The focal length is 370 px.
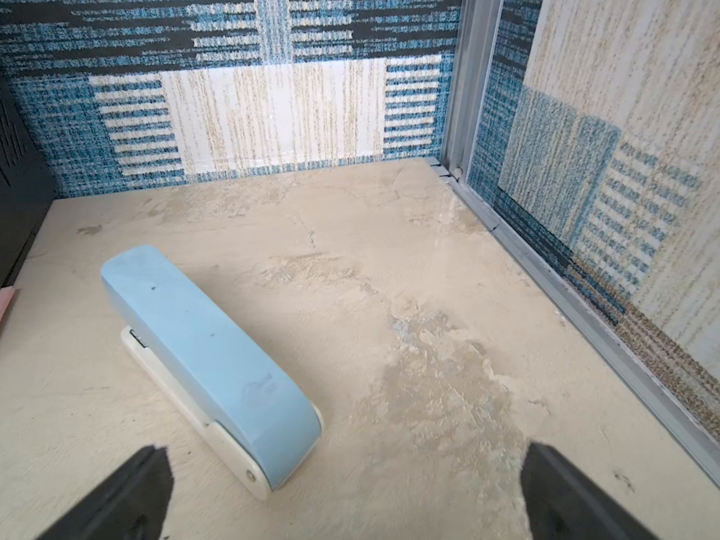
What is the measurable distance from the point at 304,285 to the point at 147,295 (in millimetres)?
126

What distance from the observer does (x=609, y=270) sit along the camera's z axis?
0.329m

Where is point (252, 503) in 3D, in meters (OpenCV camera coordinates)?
(-0.054, 0.108, 0.187)

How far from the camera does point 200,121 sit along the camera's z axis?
423mm

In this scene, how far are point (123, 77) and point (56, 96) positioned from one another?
2.82 inches

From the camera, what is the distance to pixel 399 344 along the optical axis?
0.859 feet

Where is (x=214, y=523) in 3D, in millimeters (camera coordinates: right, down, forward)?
(-70, 113, 180)

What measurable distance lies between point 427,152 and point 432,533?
0.439m

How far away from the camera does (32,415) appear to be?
21.5 cm

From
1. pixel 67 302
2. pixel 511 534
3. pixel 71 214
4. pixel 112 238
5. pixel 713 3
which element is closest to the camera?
pixel 511 534

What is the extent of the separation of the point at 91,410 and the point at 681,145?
41.0 centimetres

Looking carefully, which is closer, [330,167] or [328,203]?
[328,203]

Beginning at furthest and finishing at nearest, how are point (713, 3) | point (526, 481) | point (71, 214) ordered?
1. point (71, 214)
2. point (713, 3)
3. point (526, 481)

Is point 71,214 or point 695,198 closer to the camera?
point 695,198

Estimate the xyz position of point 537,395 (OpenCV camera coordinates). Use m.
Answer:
(0.109, 0.072, 0.237)

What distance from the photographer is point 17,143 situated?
0.344 m

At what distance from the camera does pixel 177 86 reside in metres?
0.397

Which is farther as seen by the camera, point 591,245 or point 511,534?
point 591,245

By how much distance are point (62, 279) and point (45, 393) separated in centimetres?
11.1

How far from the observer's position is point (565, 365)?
0.833ft

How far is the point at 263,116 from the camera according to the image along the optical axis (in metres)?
0.439

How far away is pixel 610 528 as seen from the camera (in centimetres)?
7.0

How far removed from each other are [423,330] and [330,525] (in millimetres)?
131
